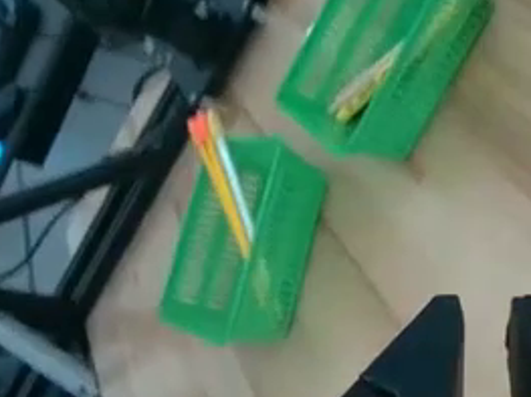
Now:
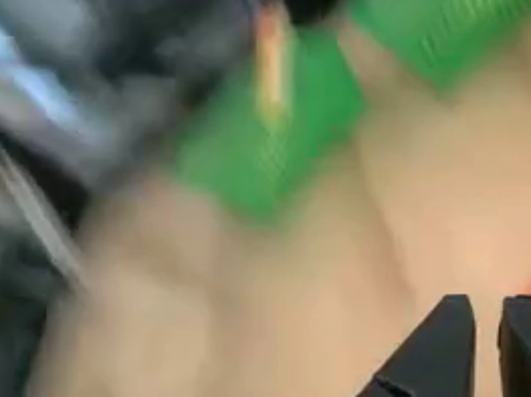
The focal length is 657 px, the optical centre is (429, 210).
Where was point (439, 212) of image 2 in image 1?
hidden
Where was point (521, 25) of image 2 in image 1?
[457, 70]
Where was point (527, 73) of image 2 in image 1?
[487, 136]
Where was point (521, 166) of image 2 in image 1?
[521, 254]
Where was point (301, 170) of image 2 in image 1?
[290, 270]
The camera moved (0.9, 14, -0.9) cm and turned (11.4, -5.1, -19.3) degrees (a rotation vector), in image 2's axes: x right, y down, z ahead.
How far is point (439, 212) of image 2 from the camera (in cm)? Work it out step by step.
Match in image 1: hidden, so can't triangulate
Depth ~ 37.4 cm
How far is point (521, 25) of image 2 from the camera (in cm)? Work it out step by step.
Match in image 1: (457, 70)
Lens distortion: small
Corrected for the turn = (457, 70) rotated by (-11.4, 5.1, 19.3) degrees = (537, 226)
Shift in y = 226 - 25 = 201 px
Pixels from centre = 226 - 210 = 16 px
Depth = (focal length * move down - pixels from centre * move ahead) / shift = (657 * 14 - 16 * (-0.9)) / 201 = (9198 - (-14.4)) / 201 = 9212.4 / 201 = 45.8 cm
